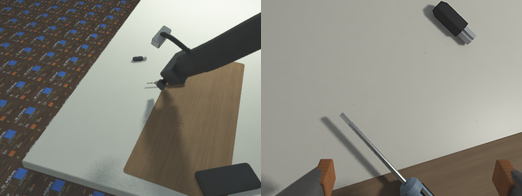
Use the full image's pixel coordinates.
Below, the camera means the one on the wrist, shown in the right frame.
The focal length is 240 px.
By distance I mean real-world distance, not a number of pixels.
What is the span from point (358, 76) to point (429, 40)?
87 mm

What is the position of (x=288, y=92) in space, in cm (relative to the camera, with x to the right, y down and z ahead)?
(-8.1, -0.4, 18.9)

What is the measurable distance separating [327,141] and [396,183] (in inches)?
2.55

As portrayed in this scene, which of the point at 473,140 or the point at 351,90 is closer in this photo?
the point at 351,90

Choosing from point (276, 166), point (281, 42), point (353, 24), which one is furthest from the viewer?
point (353, 24)

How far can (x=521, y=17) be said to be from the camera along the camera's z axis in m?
0.304

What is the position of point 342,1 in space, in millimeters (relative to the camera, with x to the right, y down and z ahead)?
(-47, -91, 228)

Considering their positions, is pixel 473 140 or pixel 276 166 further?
pixel 473 140

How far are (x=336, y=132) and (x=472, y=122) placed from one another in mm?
132

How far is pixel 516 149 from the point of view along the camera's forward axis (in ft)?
0.796

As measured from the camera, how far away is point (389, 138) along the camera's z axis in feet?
0.672

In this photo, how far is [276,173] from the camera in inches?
6.74

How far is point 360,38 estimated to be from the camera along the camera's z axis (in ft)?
0.732

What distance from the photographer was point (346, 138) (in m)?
0.194

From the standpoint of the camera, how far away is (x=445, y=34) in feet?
0.841

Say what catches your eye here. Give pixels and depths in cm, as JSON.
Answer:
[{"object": "screwdriver", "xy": [408, 185], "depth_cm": 18.1}, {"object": "plug", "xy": [453, 22], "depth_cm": 24.9}]

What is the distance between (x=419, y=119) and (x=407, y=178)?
0.052 metres

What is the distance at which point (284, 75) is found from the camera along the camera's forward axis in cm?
19.2
